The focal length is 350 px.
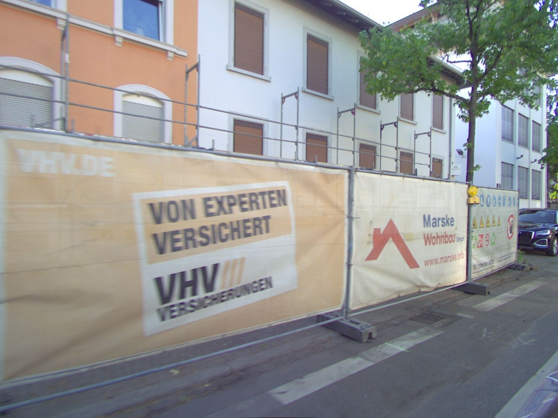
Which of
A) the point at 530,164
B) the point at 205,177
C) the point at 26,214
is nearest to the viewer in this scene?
the point at 26,214

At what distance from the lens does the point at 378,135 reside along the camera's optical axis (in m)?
14.0

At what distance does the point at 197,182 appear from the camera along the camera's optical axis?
3.00 metres

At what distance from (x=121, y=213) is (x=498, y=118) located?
24.9m

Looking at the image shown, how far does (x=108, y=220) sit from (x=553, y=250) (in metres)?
13.3

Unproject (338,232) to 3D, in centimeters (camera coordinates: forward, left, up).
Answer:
(416, -72, -27)

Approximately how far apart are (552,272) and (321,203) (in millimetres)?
7264

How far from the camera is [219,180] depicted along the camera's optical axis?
3.15 metres

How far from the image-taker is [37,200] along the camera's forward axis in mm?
2324

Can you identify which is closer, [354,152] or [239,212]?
[239,212]

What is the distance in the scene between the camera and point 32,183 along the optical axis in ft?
7.59

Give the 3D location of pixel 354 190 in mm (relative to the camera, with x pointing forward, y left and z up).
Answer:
(4346, -952, 227)

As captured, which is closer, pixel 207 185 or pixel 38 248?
pixel 38 248

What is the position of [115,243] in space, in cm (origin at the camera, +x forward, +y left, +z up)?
(259, 122, -25)

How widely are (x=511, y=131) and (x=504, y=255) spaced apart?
784 inches

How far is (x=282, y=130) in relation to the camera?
416 inches

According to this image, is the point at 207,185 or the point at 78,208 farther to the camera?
the point at 207,185

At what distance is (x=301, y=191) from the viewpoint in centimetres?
377

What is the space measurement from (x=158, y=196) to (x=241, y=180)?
2.65ft

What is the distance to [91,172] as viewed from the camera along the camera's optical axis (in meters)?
2.50

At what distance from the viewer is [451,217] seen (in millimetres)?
5861

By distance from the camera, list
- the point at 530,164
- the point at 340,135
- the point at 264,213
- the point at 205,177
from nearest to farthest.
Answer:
the point at 205,177, the point at 264,213, the point at 340,135, the point at 530,164

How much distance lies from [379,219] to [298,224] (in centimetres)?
150
